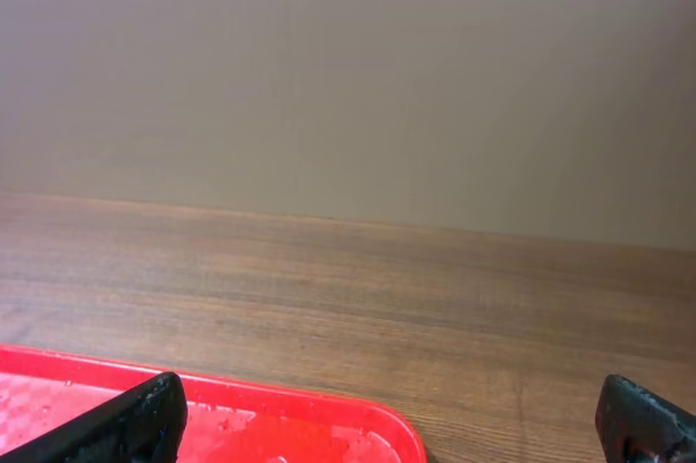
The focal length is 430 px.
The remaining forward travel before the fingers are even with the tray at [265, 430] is 0.142 meters.
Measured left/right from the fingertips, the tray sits 0.089 meters to the left.
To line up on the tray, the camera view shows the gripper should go down.
